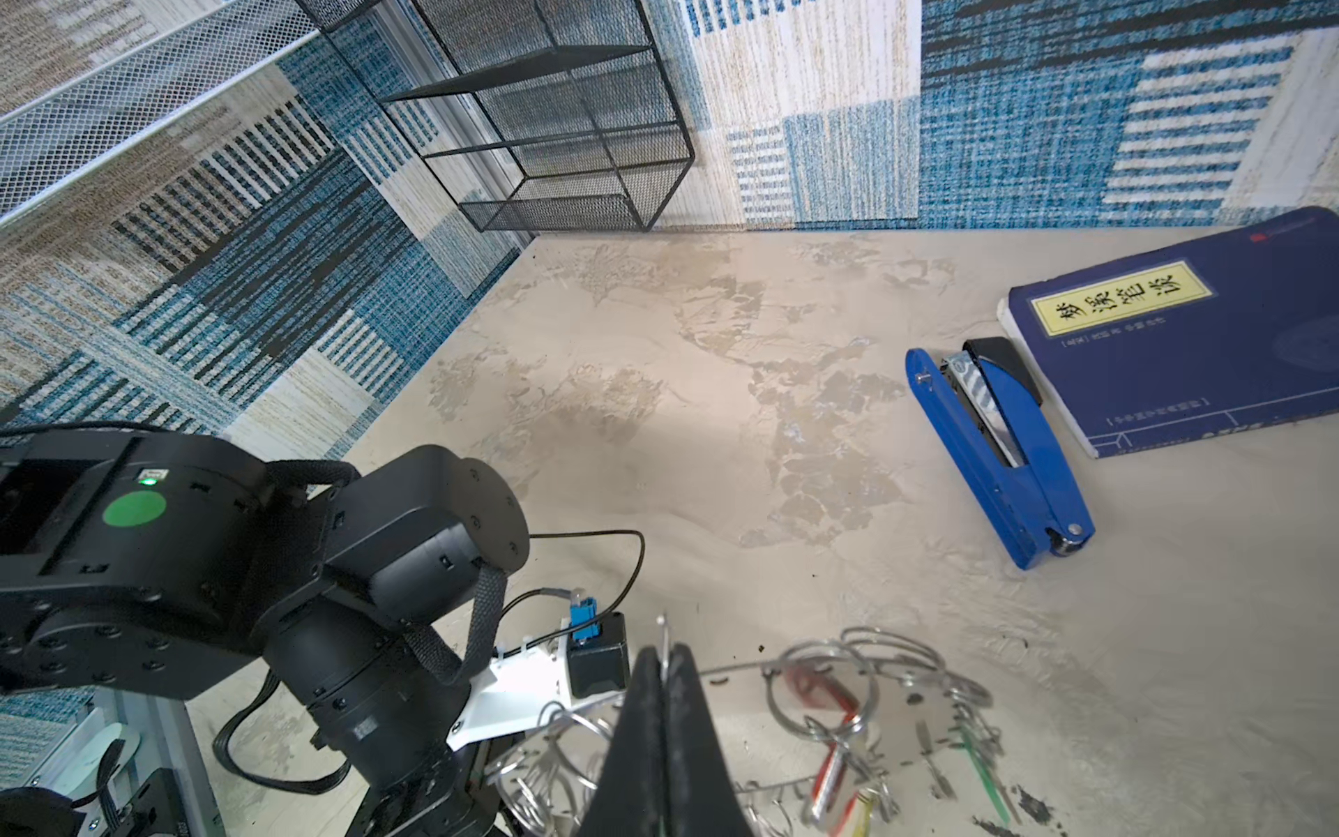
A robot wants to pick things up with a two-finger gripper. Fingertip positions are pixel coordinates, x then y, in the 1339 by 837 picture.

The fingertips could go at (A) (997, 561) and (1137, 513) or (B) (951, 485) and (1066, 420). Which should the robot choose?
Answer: B

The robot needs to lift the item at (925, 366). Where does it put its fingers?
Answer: [[939, 459], [1062, 421]]

